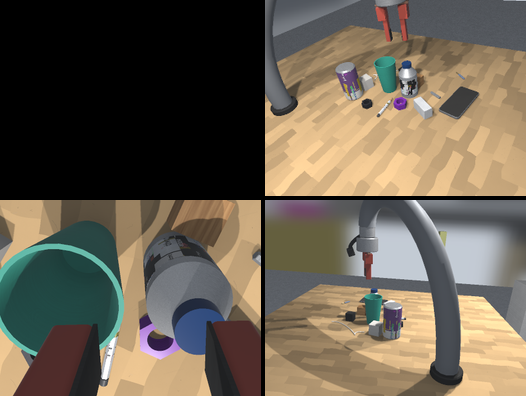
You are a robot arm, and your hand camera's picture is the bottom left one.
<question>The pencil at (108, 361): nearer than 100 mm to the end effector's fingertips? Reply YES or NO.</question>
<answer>NO</answer>
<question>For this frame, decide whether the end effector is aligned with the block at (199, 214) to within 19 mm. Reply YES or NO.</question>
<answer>NO</answer>
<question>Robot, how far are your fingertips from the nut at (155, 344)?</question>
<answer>207 mm</answer>
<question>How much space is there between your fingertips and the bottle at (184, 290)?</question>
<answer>86 mm</answer>
